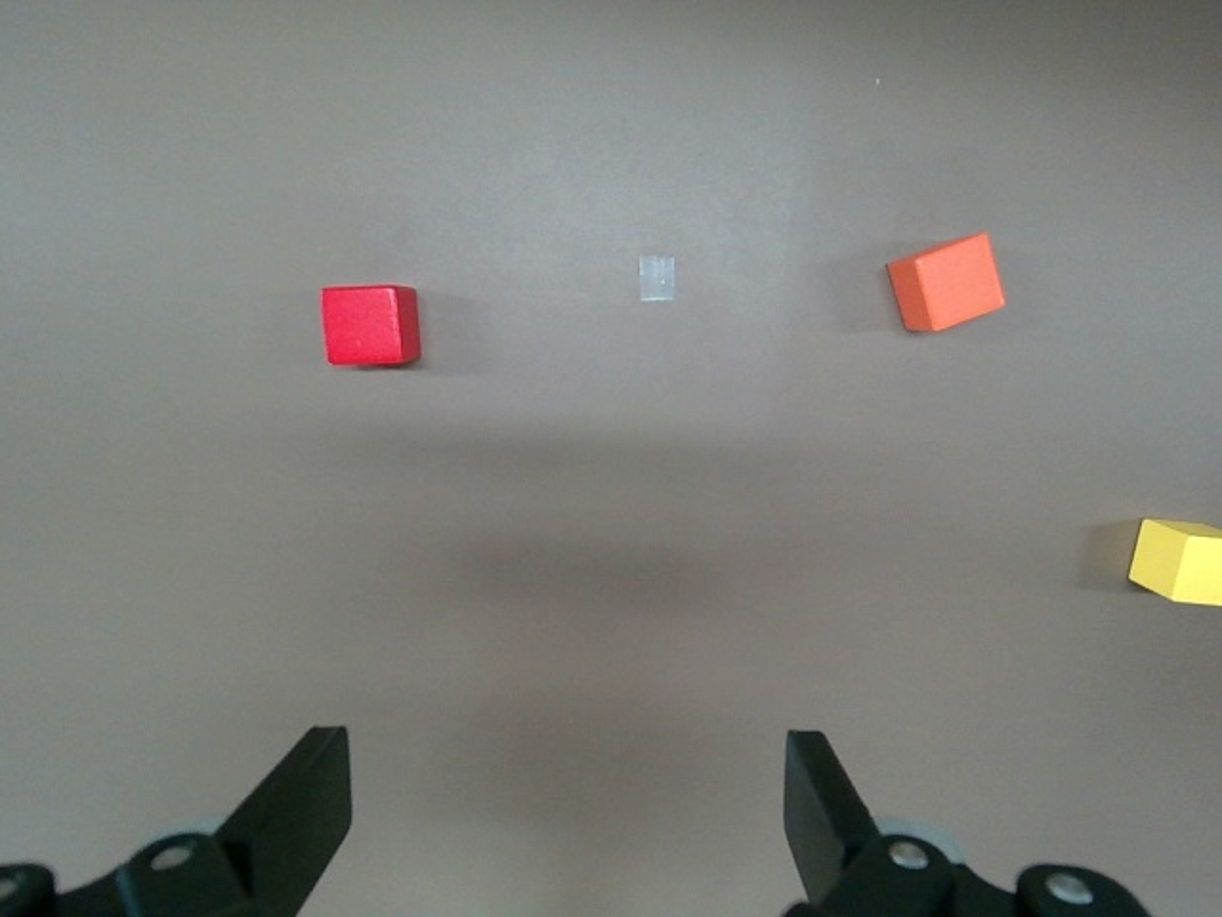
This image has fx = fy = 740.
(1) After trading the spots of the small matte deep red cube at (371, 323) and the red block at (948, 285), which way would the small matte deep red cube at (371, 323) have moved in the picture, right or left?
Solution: Right
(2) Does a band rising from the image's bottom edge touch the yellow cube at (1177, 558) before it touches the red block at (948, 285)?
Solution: Yes
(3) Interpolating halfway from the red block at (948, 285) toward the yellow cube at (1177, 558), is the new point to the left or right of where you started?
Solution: Right
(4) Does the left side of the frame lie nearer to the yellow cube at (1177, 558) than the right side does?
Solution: No
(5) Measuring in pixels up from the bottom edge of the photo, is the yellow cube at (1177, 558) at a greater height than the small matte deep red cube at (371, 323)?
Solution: No
